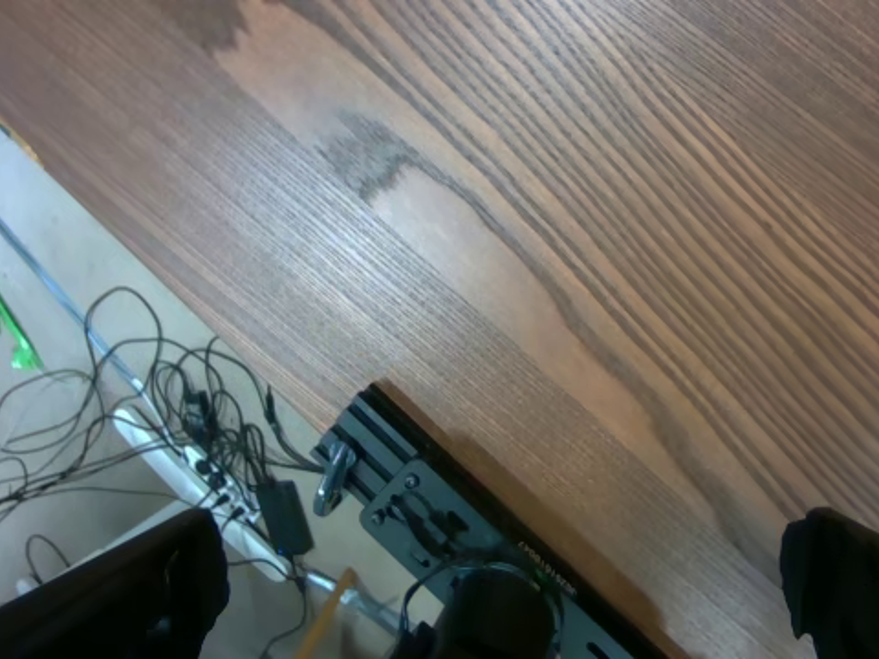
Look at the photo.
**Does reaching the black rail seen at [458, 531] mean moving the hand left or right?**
Left.

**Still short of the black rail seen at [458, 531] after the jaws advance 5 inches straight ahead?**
Yes.

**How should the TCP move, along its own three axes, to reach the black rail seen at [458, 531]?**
1.3 inches to the left, 7.4 inches down, 7.5 inches forward.

